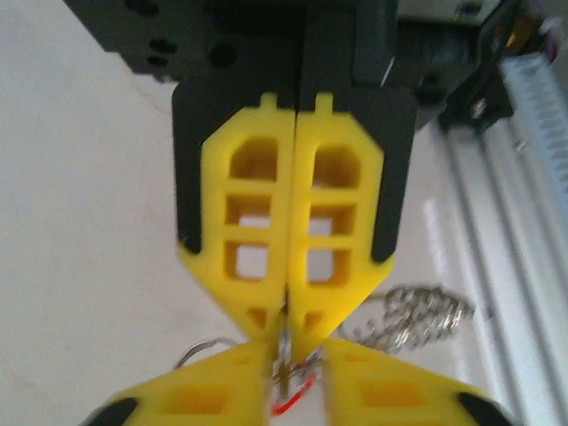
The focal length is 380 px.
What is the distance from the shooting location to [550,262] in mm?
290

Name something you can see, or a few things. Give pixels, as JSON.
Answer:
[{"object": "key", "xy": [292, 399]}]

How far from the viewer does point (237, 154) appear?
83 mm

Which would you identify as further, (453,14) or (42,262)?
(42,262)

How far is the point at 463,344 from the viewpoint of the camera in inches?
10.79

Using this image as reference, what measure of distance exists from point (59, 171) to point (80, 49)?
0.527 ft

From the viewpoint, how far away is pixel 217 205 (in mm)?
83

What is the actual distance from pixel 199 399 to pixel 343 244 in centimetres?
4.4

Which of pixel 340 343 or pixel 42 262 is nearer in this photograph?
pixel 340 343

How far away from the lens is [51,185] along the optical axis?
1.196 ft

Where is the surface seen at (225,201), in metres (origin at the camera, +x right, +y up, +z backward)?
(-0.013, 0.003, -0.083)

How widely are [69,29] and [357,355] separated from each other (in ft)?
1.709

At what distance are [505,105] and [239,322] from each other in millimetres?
346

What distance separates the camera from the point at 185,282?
31.4 cm

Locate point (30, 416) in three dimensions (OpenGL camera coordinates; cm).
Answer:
(-19.3, -15.6, -28.4)

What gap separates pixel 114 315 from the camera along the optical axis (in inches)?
12.15

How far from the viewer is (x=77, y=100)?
1.326 ft

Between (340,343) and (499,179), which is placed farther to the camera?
(499,179)
